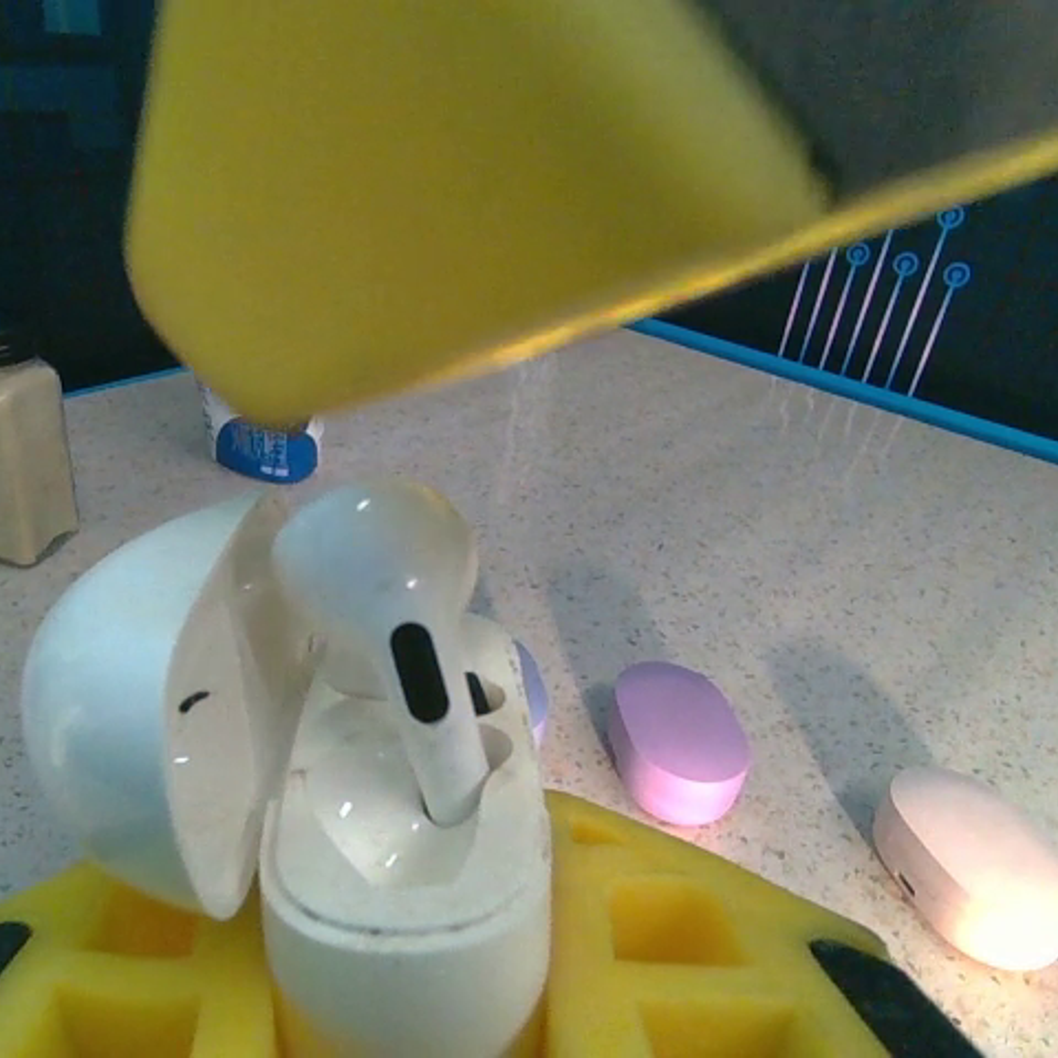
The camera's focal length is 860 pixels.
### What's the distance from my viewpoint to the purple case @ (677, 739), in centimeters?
27.9 cm or so.

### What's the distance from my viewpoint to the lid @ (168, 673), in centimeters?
5.1 cm or so.

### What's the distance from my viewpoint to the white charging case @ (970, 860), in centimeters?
24.2 cm or so.

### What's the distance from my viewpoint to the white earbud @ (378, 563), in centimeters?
6.1 cm or so.

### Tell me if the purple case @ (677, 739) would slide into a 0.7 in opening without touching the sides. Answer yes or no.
No.

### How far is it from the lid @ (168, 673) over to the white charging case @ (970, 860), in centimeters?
It's about 27.4 cm.

